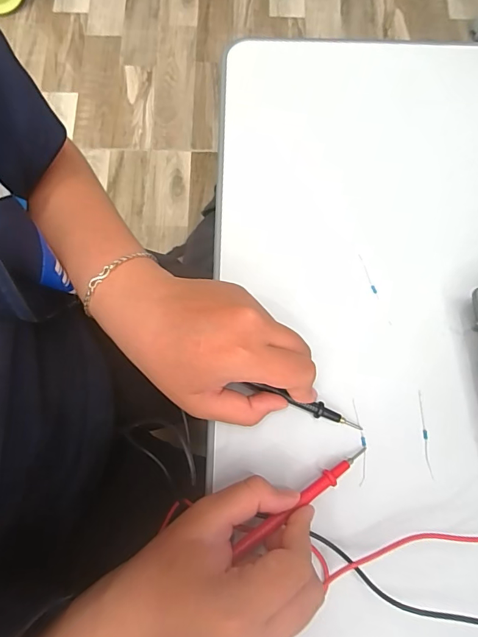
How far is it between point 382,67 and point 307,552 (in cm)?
37.4

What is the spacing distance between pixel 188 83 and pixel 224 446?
3.495 ft

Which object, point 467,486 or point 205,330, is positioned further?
point 467,486

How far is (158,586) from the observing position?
0.690 feet

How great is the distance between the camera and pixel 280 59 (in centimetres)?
35.6

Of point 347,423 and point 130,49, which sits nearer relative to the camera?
point 347,423

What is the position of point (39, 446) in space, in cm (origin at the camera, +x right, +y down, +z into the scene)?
(-13.4, 8.6, 27.7)

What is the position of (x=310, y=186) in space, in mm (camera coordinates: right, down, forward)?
(57, -105, 328)

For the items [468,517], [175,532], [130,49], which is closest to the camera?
[175,532]

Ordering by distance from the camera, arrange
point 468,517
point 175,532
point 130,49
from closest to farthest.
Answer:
point 175,532 < point 468,517 < point 130,49

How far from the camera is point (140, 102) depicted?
1.055 meters

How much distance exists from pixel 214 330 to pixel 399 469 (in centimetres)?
15.8

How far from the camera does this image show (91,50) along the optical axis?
1.097 metres

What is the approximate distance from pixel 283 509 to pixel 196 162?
936mm

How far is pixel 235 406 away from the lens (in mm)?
257

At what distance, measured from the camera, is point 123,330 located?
0.806 feet

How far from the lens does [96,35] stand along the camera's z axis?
1118mm

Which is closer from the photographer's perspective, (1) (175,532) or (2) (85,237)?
(1) (175,532)

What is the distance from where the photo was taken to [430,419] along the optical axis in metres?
0.282

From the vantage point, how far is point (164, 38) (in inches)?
43.25

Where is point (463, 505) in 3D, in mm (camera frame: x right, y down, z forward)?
(146, 121, 268)

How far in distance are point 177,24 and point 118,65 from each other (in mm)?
195

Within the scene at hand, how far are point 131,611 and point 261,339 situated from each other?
0.509 ft
